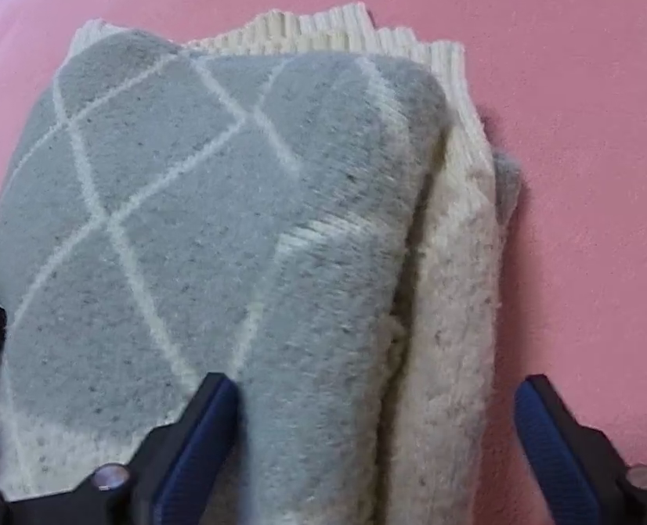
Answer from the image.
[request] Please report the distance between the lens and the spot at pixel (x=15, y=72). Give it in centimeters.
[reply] Approximately 34.5cm
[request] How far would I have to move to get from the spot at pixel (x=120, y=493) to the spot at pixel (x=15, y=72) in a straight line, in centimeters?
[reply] Approximately 42.6cm
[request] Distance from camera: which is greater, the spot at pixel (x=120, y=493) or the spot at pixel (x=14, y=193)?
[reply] The spot at pixel (x=14, y=193)
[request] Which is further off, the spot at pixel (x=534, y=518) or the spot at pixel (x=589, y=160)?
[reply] The spot at pixel (x=589, y=160)
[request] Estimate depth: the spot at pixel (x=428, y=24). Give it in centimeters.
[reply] Approximately 20.6cm
